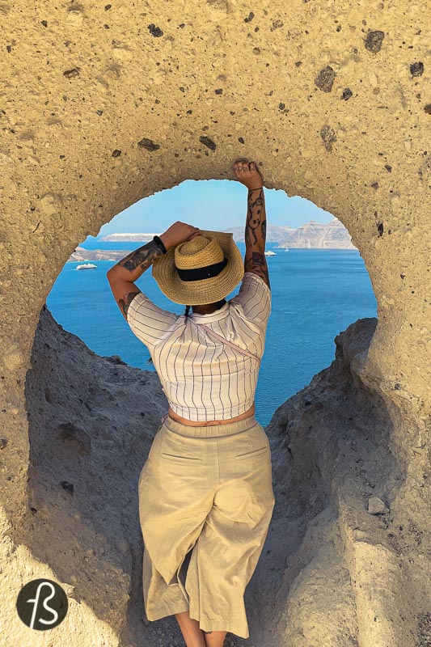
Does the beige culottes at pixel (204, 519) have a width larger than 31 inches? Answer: no
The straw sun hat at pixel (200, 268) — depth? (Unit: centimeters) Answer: It's roughly 295.2 centimeters from the lens.
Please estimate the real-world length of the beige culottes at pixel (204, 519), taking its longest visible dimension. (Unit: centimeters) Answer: It comes to about 76.5 centimeters.
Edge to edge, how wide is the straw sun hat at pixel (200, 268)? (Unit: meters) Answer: My estimate is 0.323 meters.
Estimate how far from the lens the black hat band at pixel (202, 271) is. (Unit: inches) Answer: About 116.2 inches from the camera.
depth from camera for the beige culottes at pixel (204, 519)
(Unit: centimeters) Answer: 311.3 centimeters or so.
